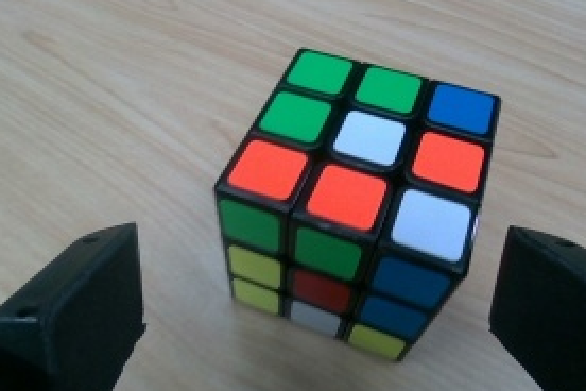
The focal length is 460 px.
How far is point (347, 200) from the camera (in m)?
0.099
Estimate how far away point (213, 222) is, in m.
0.164
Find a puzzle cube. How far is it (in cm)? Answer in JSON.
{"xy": [353, 202], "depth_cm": 9.9}
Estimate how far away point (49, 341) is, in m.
0.064
